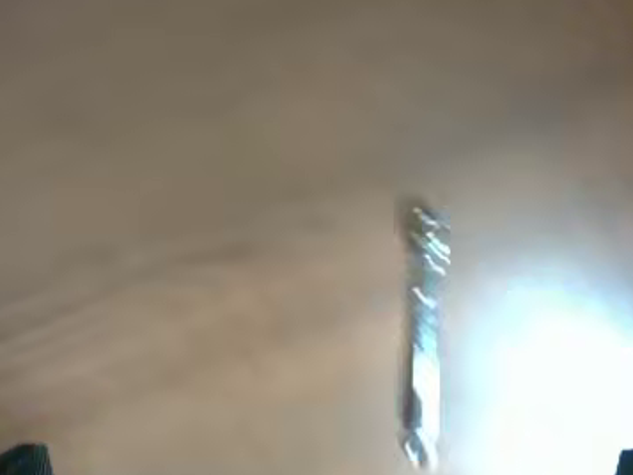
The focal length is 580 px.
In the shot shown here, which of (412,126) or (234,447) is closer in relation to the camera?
(412,126)

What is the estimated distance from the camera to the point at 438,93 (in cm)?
34.0

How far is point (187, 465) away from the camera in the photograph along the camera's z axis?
374mm

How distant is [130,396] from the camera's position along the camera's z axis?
1.197ft

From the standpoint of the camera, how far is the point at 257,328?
36.0 centimetres

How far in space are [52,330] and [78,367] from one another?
1.12 inches

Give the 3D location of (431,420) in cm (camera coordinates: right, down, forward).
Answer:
(7.6, 12.1, 37.3)

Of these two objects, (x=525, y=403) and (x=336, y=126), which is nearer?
(x=336, y=126)

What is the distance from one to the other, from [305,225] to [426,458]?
0.579ft

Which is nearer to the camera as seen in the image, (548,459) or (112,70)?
(112,70)

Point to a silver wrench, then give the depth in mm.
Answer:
(421, 330), 362 mm

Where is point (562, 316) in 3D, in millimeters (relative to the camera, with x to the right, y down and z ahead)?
(159, 51, 363)

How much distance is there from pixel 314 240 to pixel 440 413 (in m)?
0.14

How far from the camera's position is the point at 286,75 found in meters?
0.34

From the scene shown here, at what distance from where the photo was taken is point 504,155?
34.6 centimetres

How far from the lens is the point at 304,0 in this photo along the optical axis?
33.0cm

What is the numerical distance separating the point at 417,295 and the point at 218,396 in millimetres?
142

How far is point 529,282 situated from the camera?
35.9cm
